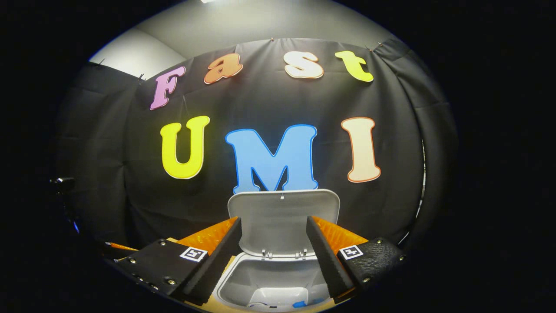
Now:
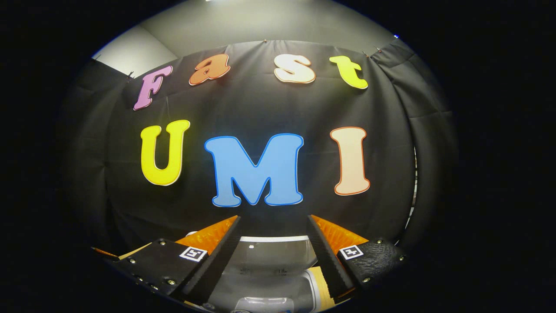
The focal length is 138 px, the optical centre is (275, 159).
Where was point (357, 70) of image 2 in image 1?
[362, 64]
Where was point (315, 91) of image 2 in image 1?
[324, 85]
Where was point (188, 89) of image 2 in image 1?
[204, 88]
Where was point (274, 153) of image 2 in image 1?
[290, 143]
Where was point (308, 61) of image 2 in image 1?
[315, 58]
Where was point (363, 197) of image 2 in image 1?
[375, 184]
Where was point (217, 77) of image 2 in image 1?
[231, 75]
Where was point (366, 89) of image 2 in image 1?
[372, 82]
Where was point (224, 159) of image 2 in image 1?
[244, 151]
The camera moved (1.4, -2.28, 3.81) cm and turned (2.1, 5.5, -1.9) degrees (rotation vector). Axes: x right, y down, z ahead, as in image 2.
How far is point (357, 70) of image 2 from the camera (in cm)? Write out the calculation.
In image 1: (362, 64)
Lens distortion: too large to triangulate
Depth by eye ~ 49.7 cm
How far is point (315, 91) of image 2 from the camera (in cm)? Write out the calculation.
In image 1: (324, 85)
Lens distortion: too large to triangulate
Depth by eye ~ 48.9 cm
